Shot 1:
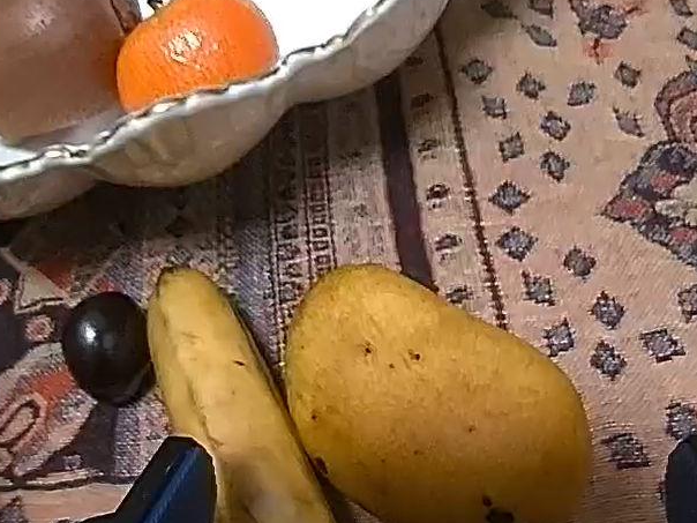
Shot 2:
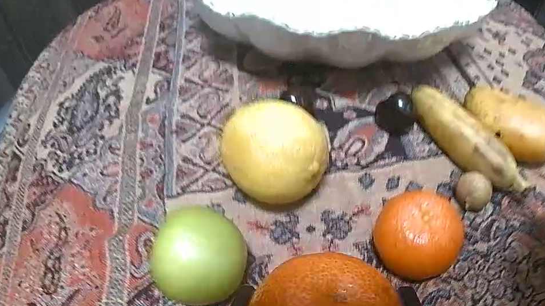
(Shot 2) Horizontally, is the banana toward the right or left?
right
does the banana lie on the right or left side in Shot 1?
left
